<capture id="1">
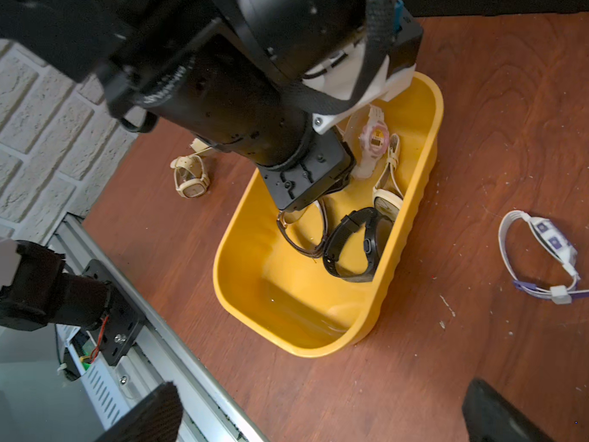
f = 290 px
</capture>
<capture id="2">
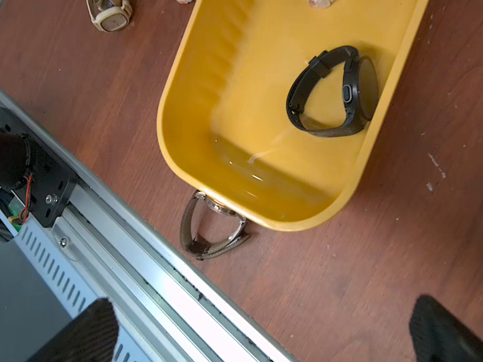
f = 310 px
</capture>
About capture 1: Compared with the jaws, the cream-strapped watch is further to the right in the image.
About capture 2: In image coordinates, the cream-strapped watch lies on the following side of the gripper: left.
